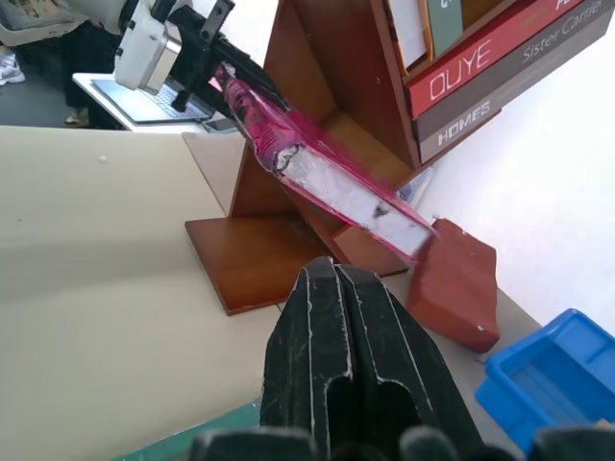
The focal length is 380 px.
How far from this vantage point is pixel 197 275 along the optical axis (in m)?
0.442

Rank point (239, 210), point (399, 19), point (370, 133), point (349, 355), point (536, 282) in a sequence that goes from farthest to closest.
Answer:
point (536, 282) > point (239, 210) > point (370, 133) > point (399, 19) > point (349, 355)

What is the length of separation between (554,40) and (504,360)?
0.320 metres

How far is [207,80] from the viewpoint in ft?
1.007

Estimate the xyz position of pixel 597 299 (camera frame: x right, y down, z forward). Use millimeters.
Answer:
(482, 113, 613)

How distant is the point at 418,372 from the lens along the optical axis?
0.060m

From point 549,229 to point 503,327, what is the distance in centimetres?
20.7

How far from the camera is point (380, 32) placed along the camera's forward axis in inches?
10.12

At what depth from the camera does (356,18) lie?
0.270 metres

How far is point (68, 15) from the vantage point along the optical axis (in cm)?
28.5

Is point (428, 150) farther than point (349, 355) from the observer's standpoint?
Yes

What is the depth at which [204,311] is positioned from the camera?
406 millimetres

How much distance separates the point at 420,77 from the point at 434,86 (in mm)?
21

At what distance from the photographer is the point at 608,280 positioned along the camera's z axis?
60.0 centimetres

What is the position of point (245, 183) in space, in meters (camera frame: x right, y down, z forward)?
(-0.076, -0.062, 0.508)

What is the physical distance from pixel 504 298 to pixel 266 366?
73.8 centimetres

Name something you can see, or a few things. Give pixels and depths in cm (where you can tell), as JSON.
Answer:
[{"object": "red brick-like block", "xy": [457, 282], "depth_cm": 53.6}, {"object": "book", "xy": [332, 181]}]

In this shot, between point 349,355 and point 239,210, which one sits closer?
point 349,355
